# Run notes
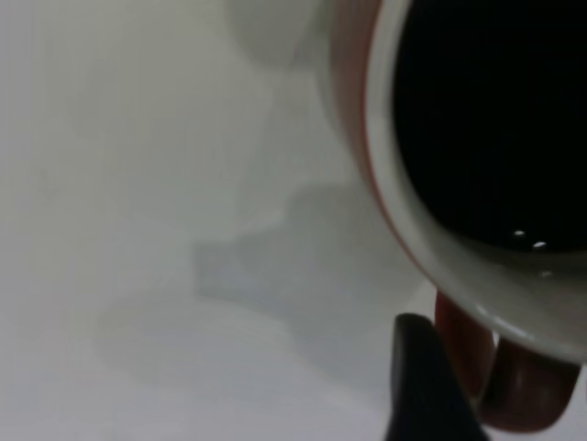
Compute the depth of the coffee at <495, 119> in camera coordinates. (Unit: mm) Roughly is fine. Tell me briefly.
Approximately 160 mm.

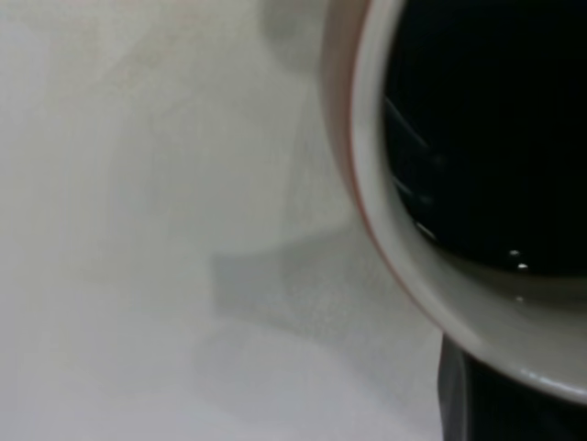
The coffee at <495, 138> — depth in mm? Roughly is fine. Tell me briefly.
148 mm or so.

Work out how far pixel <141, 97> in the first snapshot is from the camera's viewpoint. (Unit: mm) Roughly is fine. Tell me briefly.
It's about 171 mm away.

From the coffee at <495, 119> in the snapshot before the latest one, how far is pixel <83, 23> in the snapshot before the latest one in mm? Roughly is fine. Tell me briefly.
It's about 122 mm.

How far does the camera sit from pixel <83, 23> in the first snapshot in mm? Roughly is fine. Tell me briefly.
165 mm.

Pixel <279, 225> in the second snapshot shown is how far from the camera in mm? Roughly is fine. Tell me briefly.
Estimated at 175 mm.

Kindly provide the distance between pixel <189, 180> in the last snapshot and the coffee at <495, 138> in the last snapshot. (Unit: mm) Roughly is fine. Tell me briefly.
Somewhere around 89 mm.

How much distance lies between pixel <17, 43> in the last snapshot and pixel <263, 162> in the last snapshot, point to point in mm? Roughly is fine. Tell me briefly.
That's roughly 79 mm.

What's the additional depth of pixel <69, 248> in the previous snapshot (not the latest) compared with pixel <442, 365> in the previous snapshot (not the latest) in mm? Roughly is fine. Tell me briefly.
Just about 97 mm.

